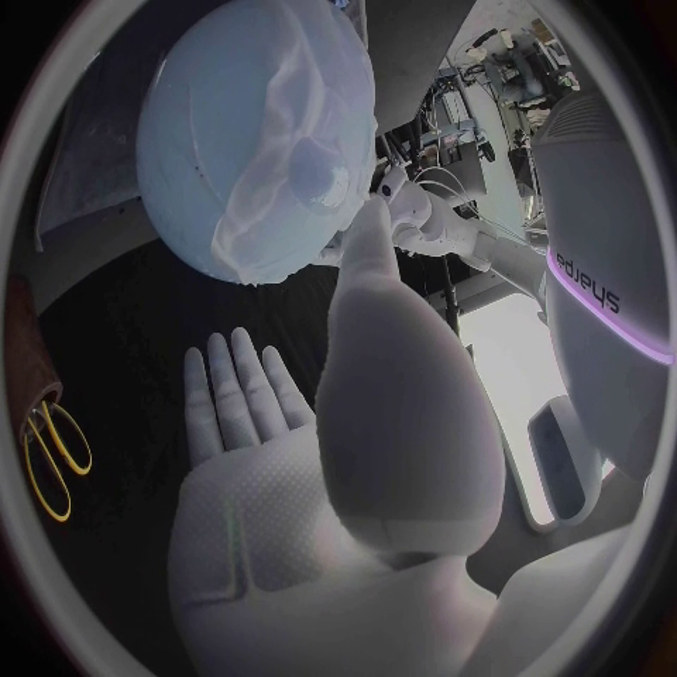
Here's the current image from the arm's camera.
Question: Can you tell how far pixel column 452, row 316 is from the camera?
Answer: 24.6 inches

